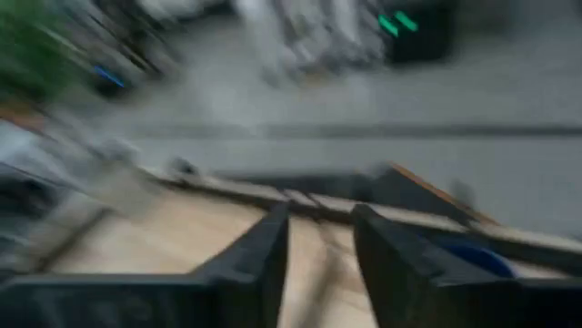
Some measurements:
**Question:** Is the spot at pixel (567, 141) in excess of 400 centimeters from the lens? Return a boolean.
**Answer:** False

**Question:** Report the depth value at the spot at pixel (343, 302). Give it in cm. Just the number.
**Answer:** 37.7

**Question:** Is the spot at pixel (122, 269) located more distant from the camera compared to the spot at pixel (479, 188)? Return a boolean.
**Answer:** False

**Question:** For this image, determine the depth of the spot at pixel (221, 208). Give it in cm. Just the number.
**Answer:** 55.7

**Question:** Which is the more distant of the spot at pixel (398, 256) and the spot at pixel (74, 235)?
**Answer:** spot at pixel (74, 235)

